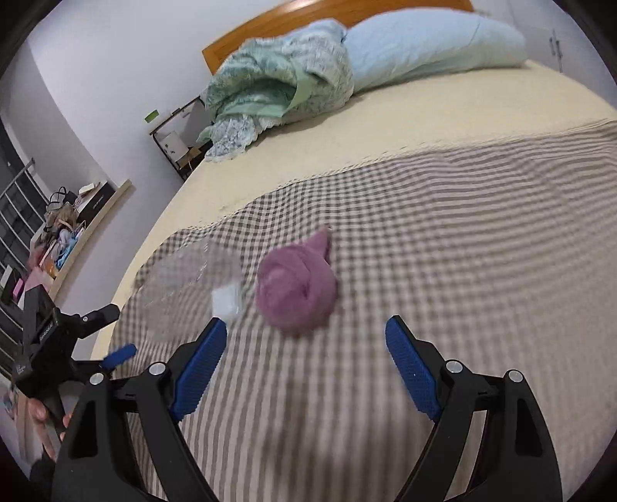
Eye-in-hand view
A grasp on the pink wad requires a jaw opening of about 2.9in.
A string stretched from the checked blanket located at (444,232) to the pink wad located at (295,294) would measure 5.9in.
